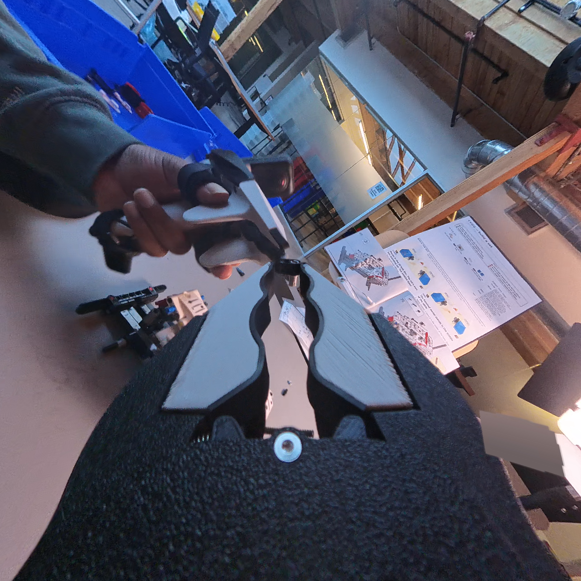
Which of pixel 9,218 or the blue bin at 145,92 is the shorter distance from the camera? The closer one is pixel 9,218.
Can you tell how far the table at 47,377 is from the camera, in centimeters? 18.4 cm or so.
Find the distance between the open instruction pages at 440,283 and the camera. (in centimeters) Roughly 59.2 cm from the viewpoint.
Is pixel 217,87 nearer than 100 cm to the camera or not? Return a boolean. false
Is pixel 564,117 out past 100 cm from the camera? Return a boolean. true
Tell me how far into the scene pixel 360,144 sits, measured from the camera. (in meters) Pixel 360,144 sits about 4.676 m away.
